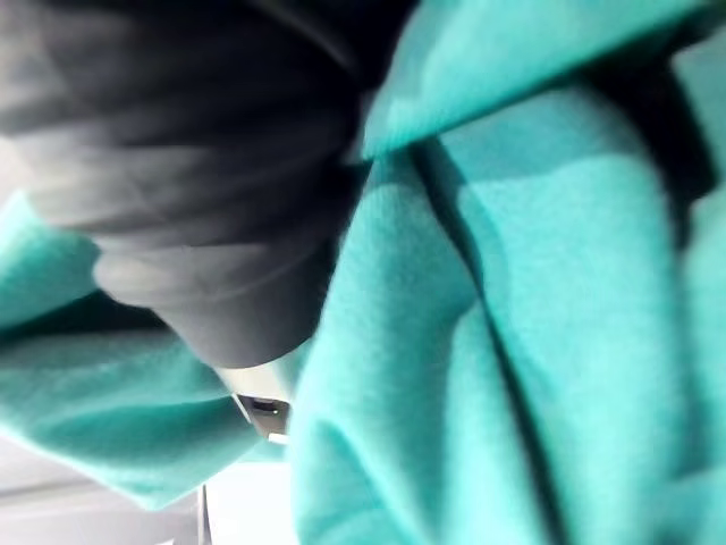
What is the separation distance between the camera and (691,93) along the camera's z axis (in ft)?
0.205

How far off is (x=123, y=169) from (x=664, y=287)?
11.3 cm

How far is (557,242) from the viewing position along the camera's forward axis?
73mm

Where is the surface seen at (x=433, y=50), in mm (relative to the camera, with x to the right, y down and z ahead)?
(16, -47, 68)

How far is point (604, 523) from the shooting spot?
0.252 ft

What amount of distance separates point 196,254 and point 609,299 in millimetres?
95

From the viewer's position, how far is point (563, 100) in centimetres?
6.9

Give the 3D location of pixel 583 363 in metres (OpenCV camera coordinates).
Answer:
(0.050, 0.017, 0.074)

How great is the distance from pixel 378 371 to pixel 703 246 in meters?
0.066

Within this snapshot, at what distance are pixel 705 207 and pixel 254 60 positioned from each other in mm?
83

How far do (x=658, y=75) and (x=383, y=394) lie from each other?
0.087 metres

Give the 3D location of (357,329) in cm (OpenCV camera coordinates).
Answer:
(0.1, 1.0, 7.5)

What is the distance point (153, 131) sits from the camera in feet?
0.207

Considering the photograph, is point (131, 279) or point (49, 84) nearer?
point (49, 84)

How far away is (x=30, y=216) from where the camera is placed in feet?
0.277

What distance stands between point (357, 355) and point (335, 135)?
0.154 ft

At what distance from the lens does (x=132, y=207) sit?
76 mm

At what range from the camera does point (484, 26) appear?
64 millimetres

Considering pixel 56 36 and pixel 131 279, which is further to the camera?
pixel 131 279

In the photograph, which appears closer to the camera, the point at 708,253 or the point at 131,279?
the point at 708,253

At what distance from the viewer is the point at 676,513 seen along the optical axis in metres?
0.067
